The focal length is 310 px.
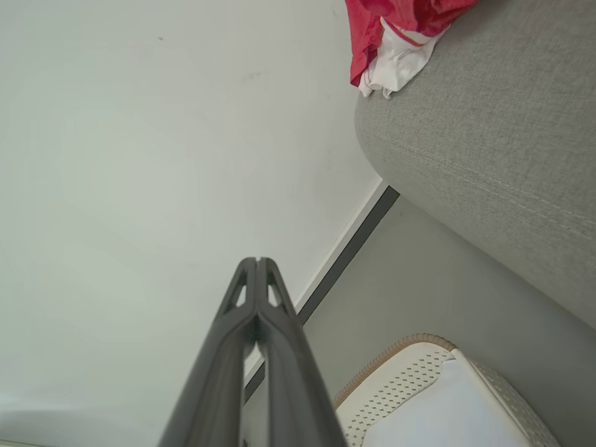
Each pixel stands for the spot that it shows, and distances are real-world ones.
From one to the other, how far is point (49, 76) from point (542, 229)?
69.6cm

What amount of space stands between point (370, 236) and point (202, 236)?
43.4 centimetres

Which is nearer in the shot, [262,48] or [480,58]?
[480,58]

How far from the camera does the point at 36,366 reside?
0.699 meters

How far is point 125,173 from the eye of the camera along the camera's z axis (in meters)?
0.578

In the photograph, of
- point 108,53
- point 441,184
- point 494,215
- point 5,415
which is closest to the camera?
point 494,215

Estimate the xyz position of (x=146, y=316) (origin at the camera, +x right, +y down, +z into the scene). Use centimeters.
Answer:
(-39.3, 24.1, 72.3)

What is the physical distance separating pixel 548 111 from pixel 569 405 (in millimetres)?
394

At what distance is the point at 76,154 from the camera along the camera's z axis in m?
0.542

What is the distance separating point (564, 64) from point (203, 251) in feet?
2.136

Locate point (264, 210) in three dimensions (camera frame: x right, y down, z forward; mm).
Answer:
(-80, -30, 689)

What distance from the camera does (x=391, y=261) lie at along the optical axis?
2.388 feet

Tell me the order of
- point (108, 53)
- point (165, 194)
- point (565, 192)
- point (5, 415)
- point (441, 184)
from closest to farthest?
point (565, 192) < point (441, 184) < point (108, 53) < point (165, 194) < point (5, 415)

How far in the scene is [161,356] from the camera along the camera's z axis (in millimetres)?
787

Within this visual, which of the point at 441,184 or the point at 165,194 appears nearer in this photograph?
the point at 441,184

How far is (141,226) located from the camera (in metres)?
0.629

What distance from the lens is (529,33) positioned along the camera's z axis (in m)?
0.194

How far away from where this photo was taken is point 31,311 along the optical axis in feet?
2.088

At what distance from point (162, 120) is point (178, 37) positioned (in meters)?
0.142

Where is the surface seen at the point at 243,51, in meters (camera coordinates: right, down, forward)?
(-0.099, -0.309, 0.552)

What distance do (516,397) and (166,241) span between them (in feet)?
2.166

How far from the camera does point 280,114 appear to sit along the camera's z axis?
2.015ft

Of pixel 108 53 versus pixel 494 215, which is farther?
pixel 108 53
